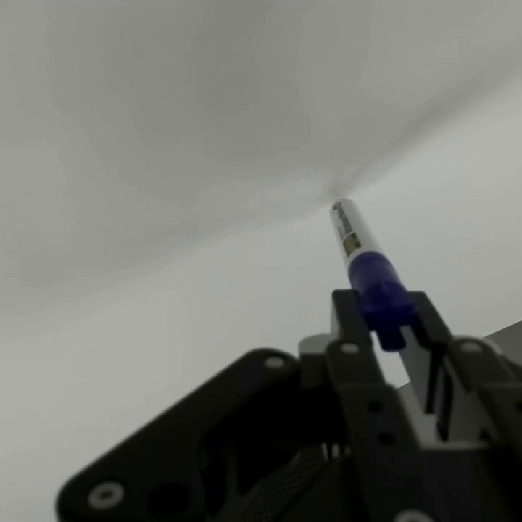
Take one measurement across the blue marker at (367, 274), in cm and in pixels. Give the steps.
True span ≈ 1.5 cm
Opposite edges: (350, 282), (391, 265)
Apparent span = √((391 - 350)² + (282 - 265)²) = 44 px
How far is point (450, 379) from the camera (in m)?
0.12
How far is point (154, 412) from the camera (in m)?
0.44
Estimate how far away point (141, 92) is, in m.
0.22
